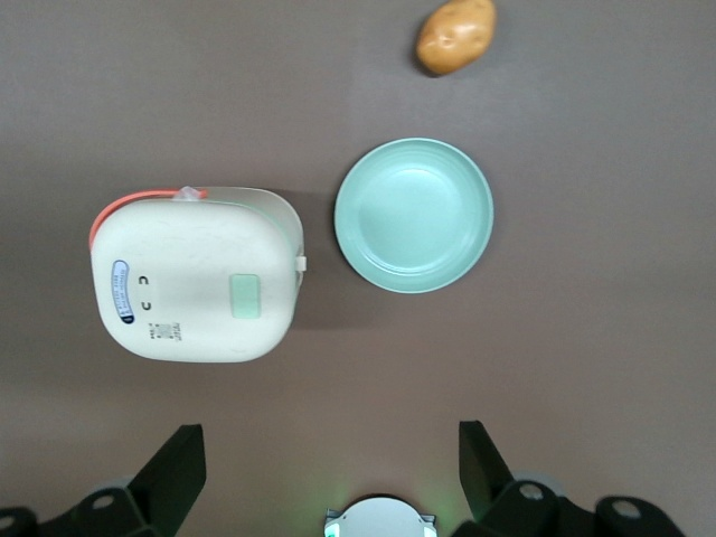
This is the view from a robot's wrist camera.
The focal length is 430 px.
Is pixel (291, 495) further away from the camera than the cooker at (196, 289)? Write 1 for yes and 0 for no.

1

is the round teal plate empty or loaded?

empty

the depth at pixel (283, 167)? Roughly is fine. Say it as you would aloud.

Fifty-five centimetres.

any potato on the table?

yes, one

Check the photo: how much farther is pixel (479, 28) than pixel (170, 229)? Roughly is fine. Say it as you would aloud.

Seven centimetres.

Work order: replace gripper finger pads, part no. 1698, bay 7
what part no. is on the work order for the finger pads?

The part number is 1698.

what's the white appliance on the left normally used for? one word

cooking

